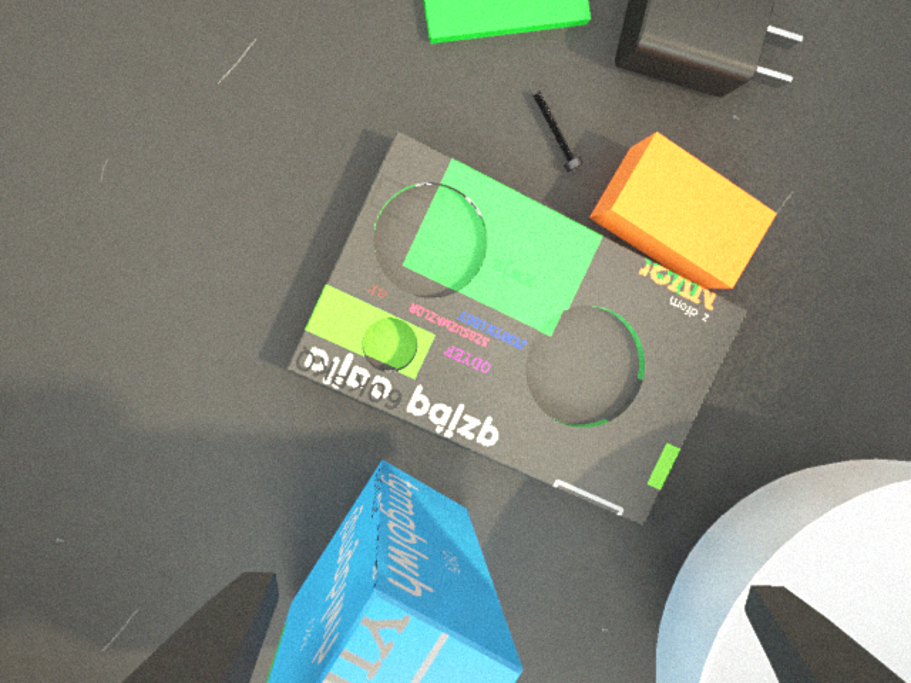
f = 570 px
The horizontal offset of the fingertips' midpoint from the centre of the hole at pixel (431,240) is 8 centimetres.
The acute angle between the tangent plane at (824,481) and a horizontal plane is 84°.
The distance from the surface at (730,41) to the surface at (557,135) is 6 centimetres.
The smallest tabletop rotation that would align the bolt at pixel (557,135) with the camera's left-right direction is 60°.
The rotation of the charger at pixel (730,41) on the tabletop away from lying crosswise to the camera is 13°.
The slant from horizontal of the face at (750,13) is 0°.
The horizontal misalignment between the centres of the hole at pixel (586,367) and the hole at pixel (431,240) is 6 centimetres.
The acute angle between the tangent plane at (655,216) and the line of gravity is 90°.
